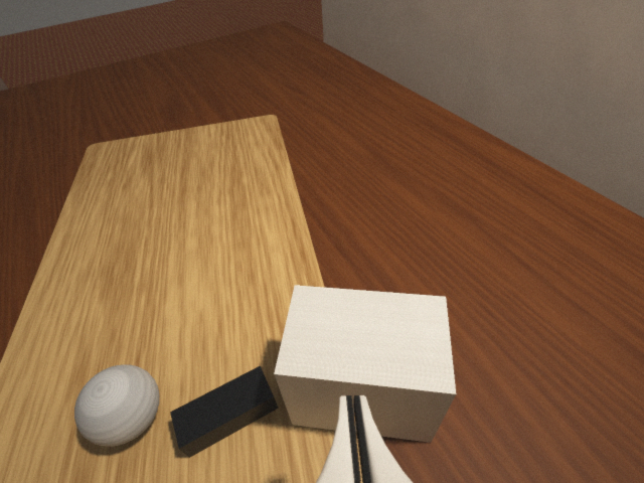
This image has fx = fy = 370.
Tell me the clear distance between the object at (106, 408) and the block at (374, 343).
0.077m

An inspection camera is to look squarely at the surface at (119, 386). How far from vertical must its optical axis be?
24°

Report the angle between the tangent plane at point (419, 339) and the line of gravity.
90°

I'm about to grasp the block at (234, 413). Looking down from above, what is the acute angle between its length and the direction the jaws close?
28°

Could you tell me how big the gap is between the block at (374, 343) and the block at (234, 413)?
0.010m

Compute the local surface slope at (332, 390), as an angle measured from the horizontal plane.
90°

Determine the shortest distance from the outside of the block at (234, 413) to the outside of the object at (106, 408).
0.009m

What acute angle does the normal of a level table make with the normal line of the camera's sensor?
43°

